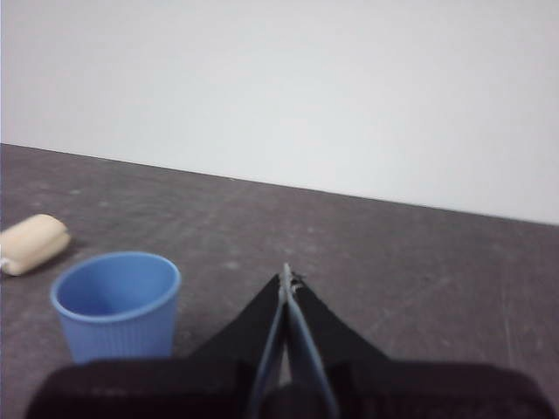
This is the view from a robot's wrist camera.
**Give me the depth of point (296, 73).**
0.71 metres.

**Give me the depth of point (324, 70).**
0.70 metres.

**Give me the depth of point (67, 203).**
0.64 metres.

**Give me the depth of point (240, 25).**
0.70 metres.

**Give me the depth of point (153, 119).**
0.80 metres.

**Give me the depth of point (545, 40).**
0.61 metres.

